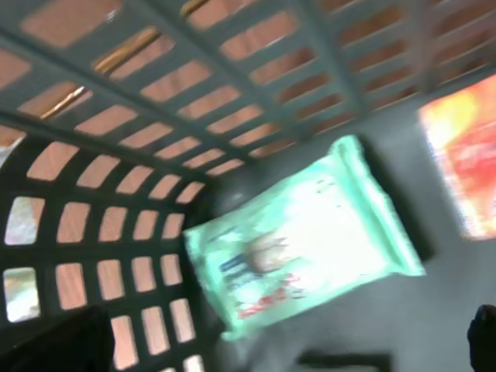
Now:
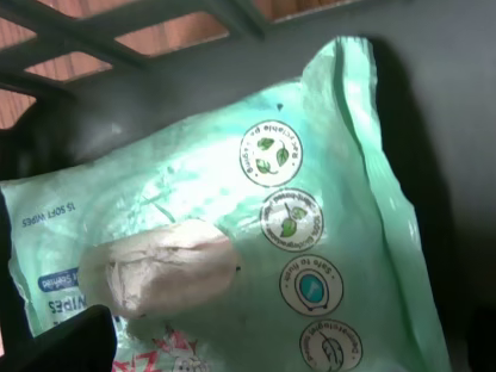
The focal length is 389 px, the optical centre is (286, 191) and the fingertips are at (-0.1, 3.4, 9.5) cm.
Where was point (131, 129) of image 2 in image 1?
[247, 193]
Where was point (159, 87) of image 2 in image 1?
[260, 171]
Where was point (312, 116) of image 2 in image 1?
[336, 168]
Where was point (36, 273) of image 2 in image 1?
[218, 263]
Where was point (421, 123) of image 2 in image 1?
[383, 165]
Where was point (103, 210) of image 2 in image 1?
[251, 225]
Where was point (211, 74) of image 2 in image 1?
[286, 161]
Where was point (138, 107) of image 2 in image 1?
[251, 182]
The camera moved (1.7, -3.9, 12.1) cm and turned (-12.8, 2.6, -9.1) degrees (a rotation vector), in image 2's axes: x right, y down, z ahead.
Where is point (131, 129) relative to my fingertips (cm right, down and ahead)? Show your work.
Same point in image 1: (247, 193)
Lens distortion: small
Corrected for the turn = (247, 193) rotated by (12.8, -2.6, 9.1) degrees = (235, 97)
Disparity in x = 235 - 131 = 104 px
Pixels from centre = 235 - 286 = -51 px
Depth = (focal length * move right - pixels from centre * move ahead) / disparity = (389 * 1.7 - (-51) * 12.1) / 104 = (661.3 - (-617.1)) / 104 = 1278.4 / 104 = 12.3 cm
Right of the camera = (x - centre x) * depth / focal length = (131 - 286) * 12.3 / 389 = -4.9 cm
Down from the camera = (y - centre y) * depth / focal length = (129 - 191) * 12.3 / 389 = -2.0 cm
From the fingertips = (right, down, depth) - fingertips = (-4.9, -2.0, 12.3) - (-0.1, 3.4, 9.5) = (-4.8, -5.4, 2.8) cm
Is that point where the fingertips would close? no
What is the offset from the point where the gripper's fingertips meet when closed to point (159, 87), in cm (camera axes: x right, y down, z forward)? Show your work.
Same point in image 1: (260, 171)
Lens distortion: small
Corrected for the turn = (260, 171) rotated by (12.8, -2.6, 9.1) degrees = (252, 76)
Disparity in x = 252 - 159 = 93 px
Pixels from centre = 252 - 286 = -34 px
Depth = (focal length * move right - pixels from centre * move ahead) / disparity = (389 * 1.7 - (-34) * 12.1) / 93 = (661.3 - (-411.4)) / 93 = 1072.7 / 93 = 11.5 cm
Right of the camera = (x - centre x) * depth / focal length = (159 - 286) * 11.5 / 389 = -3.8 cm
Down from the camera = (y - centre y) * depth / focal length = (87 - 191) * 11.5 / 389 = -3.1 cm
From the fingertips = (right, down, depth) - fingertips = (-3.8, -3.1, 11.5) - (-0.1, 3.4, 9.5) = (-3.7, -6.5, 2.0) cm
Is that point where the fingertips would close? no
